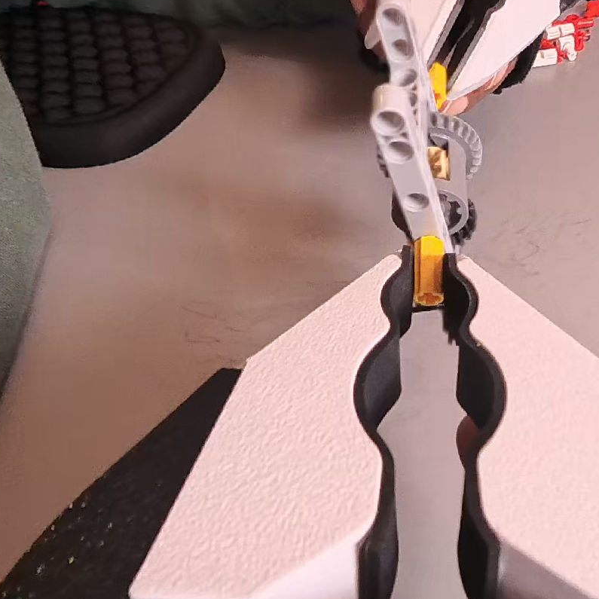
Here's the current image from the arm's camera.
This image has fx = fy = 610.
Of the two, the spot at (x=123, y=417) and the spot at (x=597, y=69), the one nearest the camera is the spot at (x=123, y=417).
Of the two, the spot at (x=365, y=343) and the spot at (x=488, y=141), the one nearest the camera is the spot at (x=365, y=343).
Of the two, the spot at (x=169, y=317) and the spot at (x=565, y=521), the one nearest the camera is the spot at (x=565, y=521).
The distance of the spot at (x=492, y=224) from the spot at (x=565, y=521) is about 20.0 centimetres.
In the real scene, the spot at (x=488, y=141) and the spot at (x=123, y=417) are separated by 20.1 centimetres, point to point.
